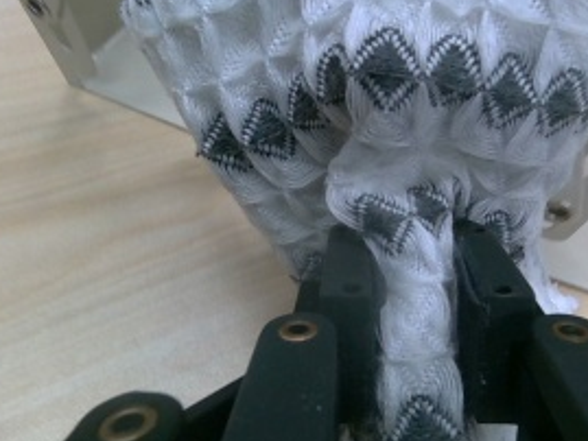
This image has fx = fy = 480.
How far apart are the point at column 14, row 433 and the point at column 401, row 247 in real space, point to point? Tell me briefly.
0.125 m
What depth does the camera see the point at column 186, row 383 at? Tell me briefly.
Maybe 0.147 m.
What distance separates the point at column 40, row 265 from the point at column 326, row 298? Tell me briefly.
~0.125 m
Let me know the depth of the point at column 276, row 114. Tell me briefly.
About 0.090 m from the camera.
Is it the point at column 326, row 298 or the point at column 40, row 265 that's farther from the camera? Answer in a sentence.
It would be the point at column 40, row 265.
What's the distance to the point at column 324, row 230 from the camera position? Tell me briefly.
0.108 m from the camera.
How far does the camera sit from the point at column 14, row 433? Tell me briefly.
0.142 m.
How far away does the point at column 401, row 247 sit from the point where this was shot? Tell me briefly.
Somewhere near 0.082 m.
